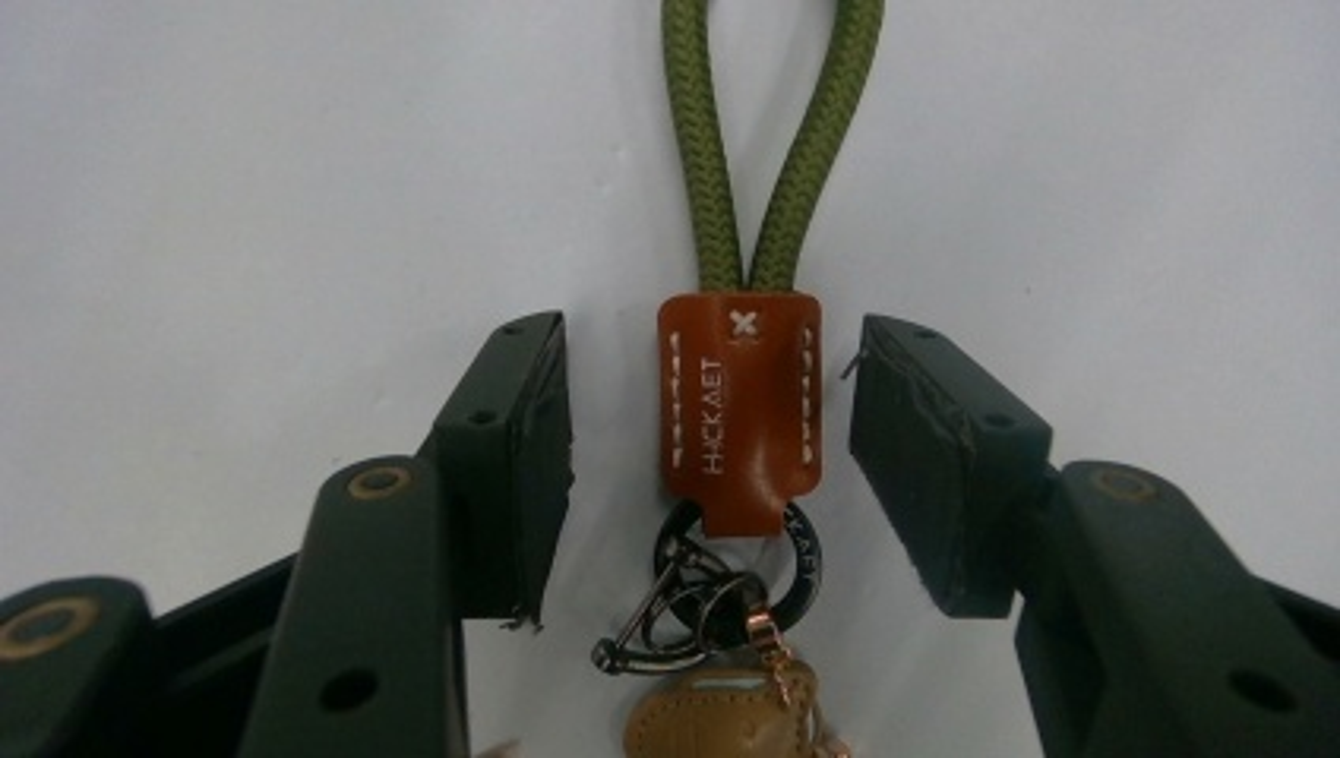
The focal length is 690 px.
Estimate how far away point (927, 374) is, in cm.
8.4
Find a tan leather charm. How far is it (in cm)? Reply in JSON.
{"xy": [741, 450], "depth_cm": 10.9}
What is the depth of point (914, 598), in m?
0.13
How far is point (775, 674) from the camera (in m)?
0.12
